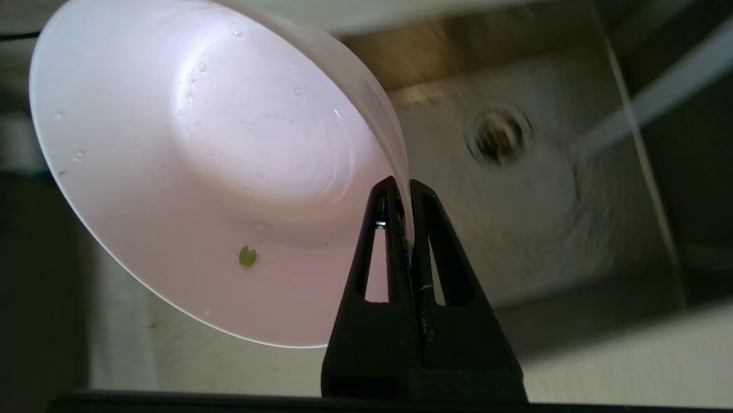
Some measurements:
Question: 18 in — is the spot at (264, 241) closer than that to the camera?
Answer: yes

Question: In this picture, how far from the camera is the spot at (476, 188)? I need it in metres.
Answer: Roughly 0.629 m.

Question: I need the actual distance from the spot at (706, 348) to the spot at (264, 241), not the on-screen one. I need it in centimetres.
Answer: Best guess: 45.7 cm.

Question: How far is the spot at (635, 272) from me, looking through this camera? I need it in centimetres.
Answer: It's about 58.9 cm away.

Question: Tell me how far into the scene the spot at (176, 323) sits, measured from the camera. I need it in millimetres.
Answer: Looks like 397 mm.

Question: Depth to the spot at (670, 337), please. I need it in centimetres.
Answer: About 38.1 cm.

